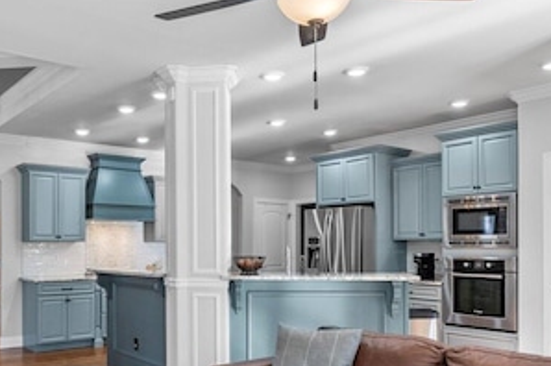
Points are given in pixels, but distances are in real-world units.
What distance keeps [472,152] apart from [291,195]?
406 cm

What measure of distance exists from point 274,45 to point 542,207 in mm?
2851

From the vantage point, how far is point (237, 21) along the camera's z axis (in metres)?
3.69

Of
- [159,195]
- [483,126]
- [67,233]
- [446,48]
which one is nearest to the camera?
[446,48]

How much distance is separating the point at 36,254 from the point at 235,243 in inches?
128

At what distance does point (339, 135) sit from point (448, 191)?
6.01ft

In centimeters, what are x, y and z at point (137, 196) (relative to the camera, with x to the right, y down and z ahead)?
(-185, 20, 747)

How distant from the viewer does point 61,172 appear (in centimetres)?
693

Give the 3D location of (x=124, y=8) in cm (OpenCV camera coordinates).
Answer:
(-91, -102, 347)

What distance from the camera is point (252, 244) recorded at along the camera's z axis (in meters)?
8.90

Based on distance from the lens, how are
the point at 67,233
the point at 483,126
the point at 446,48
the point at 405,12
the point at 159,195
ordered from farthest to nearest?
the point at 159,195
the point at 67,233
the point at 483,126
the point at 446,48
the point at 405,12

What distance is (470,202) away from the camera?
5844 mm

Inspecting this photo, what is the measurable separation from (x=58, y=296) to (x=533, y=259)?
5.12 m

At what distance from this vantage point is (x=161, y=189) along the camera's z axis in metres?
8.19

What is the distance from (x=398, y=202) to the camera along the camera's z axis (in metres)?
6.85

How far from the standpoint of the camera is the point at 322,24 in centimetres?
258

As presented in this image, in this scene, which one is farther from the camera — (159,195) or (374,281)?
(159,195)

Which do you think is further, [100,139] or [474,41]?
[100,139]

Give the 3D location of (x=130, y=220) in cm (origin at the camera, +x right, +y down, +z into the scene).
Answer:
(-197, 52, 749)

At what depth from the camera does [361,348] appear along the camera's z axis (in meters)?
2.87

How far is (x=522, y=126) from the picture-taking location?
5.47 meters

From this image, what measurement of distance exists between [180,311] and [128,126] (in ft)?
9.62

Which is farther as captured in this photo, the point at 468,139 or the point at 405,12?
the point at 468,139
